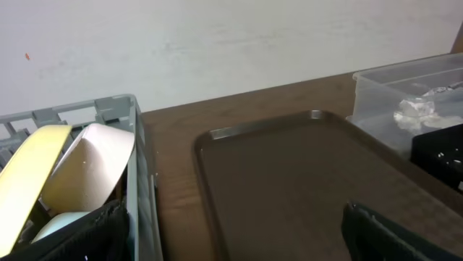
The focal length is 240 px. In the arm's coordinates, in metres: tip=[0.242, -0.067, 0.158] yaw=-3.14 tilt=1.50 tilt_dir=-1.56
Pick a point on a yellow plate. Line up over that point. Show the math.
Yellow plate: at (27, 169)
Where the gripper would land: below the image
Gap right in the image ≈ -0.132 m
Gap up in the image ≈ 0.050 m
Image right, in the arm's axes = (cos(yaw), sin(yaw)) = (cos(-3.14), sin(-3.14)) = (-1.000, -0.002)
Image up, in the arm's axes = (-sin(yaw), cos(yaw)) = (0.002, -1.000)
Move = gap right * image right + gap up * image up = -0.132 * (-1.000, -0.002) + 0.050 * (0.002, -1.000) = (0.132, -0.050) m
New position = tip + move = (0.242, -0.067) + (0.132, -0.050) = (0.374, -0.117) m
Distance to move = sqrt(0.132^2 + (-0.050)^2) = 0.141 m
Lined up before the move (within 0.02 m)? 0.141 >= 0.02, so no
